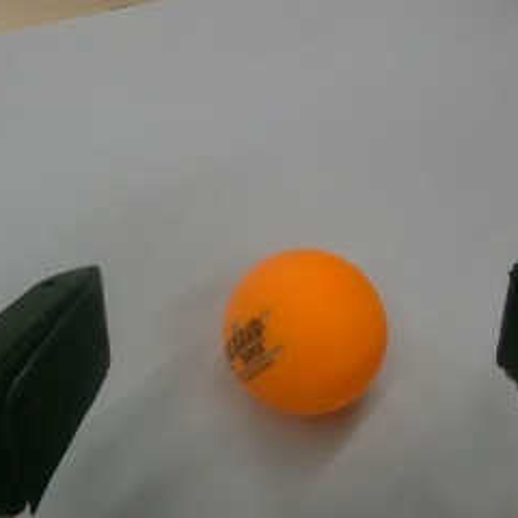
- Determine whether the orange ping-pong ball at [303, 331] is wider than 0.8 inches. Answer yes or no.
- yes
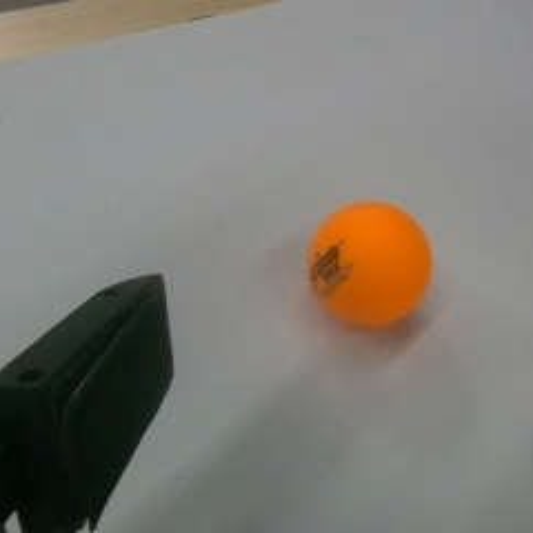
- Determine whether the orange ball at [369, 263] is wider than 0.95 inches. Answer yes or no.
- yes
